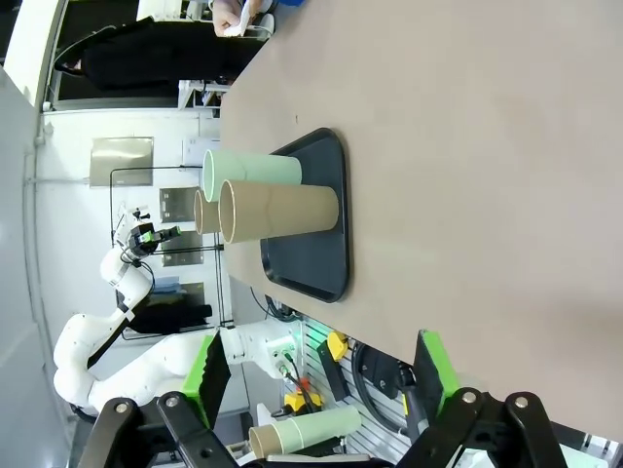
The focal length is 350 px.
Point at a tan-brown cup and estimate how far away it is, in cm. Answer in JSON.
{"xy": [256, 210], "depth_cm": 43.6}
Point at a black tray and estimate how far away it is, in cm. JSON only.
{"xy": [310, 263], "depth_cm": 59.5}
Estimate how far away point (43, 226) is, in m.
3.184
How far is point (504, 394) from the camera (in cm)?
27.7
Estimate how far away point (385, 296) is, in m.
0.430
